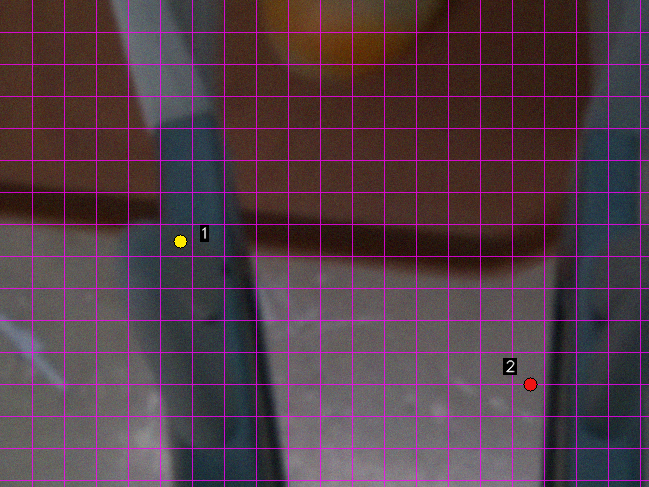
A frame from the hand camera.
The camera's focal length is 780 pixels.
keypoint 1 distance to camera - 8.1 cm
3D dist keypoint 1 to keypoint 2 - 14.5 cm
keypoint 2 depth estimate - 20.3 cm
